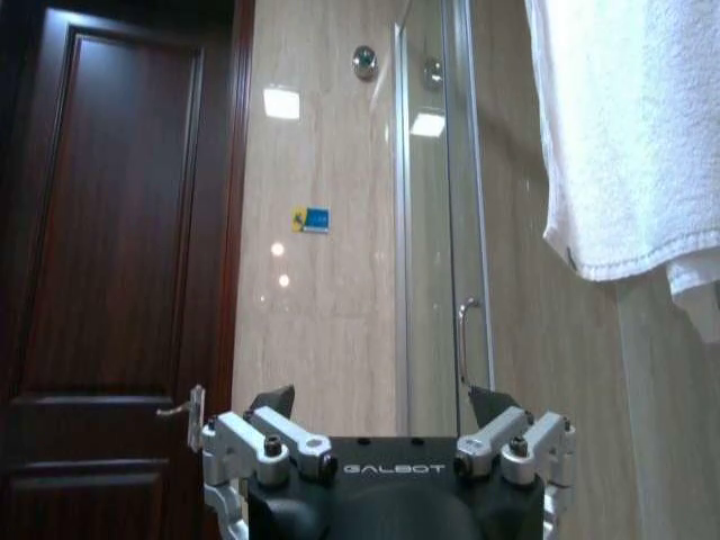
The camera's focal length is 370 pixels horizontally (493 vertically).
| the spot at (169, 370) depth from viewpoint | 110.7 cm |
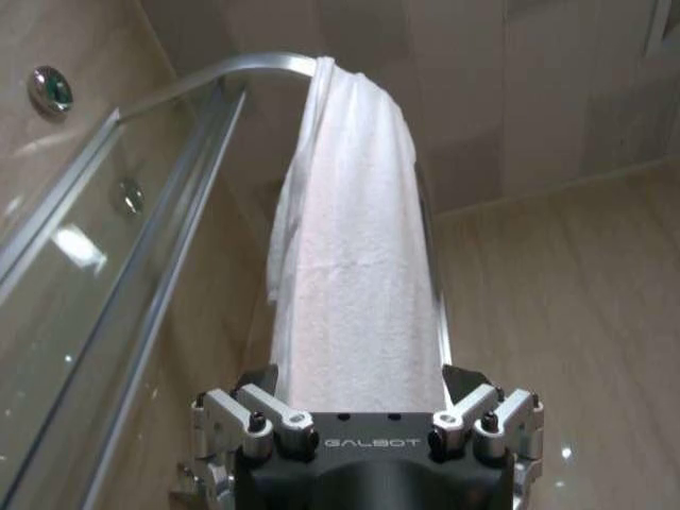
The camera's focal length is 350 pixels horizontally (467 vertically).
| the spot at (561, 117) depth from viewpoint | 132.0 cm |
